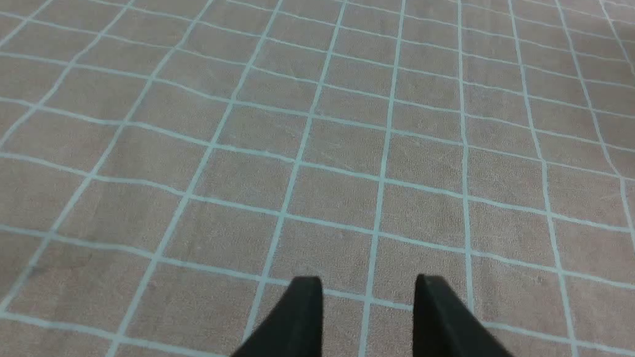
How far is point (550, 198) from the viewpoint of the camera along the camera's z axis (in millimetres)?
316

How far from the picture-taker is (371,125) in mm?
339

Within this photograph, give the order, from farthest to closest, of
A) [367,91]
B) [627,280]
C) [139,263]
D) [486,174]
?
1. [367,91]
2. [486,174]
3. [627,280]
4. [139,263]

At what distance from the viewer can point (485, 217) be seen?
0.978ft

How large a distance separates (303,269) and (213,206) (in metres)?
0.056

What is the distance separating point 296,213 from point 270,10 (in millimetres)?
198

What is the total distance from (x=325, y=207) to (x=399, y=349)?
8.2cm

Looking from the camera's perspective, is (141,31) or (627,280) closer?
(627,280)

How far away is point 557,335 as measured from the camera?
25.3 centimetres

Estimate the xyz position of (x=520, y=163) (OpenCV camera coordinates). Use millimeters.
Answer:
(124, -9, 334)

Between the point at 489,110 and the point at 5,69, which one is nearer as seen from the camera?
the point at 5,69

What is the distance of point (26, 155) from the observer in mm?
284

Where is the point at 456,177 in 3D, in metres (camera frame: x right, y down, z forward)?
(0.080, 0.000, 0.317)

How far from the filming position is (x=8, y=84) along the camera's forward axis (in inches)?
12.52

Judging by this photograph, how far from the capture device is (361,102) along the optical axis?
355 millimetres

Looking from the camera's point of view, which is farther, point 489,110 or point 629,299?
point 489,110

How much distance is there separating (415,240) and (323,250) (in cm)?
4.9

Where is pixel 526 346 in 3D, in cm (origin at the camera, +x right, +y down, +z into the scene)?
(9.3, 7.5, 24.7)

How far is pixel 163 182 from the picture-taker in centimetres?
28.4

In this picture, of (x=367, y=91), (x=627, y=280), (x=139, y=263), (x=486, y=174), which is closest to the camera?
(x=139, y=263)

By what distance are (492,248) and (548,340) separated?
0.052 m

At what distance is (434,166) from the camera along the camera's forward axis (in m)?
0.322

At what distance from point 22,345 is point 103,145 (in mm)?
112
